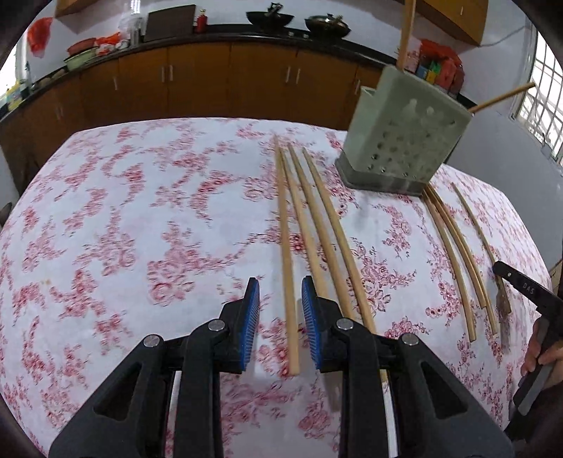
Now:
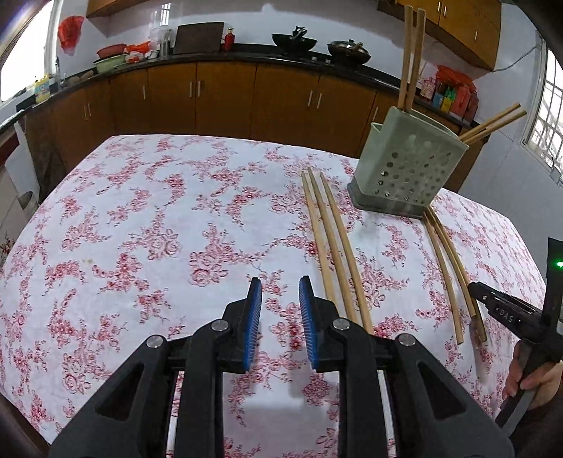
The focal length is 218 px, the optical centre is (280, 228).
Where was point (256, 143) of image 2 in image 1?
[227, 121]
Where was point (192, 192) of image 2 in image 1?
[151, 185]
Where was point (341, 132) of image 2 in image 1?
[322, 108]
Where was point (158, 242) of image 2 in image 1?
[113, 252]
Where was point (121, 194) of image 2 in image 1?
[78, 197]
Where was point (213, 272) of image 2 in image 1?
[176, 285]
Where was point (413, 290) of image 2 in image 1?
[422, 284]
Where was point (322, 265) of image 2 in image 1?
[312, 263]
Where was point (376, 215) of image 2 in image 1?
[372, 195]
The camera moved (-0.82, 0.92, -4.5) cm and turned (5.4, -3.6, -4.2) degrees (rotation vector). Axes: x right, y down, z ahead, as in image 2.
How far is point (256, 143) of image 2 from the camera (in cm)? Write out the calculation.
In image 1: (227, 121)
Lens distortion: too large to triangulate
Estimated depth ~ 34.6 cm
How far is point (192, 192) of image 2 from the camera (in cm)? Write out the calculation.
In image 1: (151, 185)
Lens distortion: too large to triangulate
Estimated depth ~ 24.4 cm
